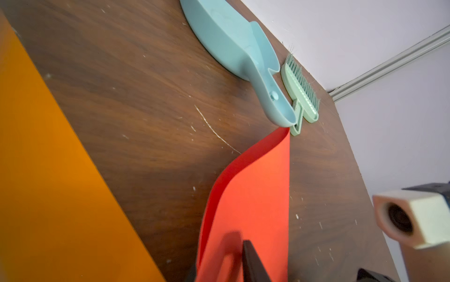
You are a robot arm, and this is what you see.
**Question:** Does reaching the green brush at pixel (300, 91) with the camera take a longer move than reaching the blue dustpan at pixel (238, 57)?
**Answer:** yes

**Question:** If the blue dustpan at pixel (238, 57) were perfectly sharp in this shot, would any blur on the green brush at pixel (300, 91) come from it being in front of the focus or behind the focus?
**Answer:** behind the focus

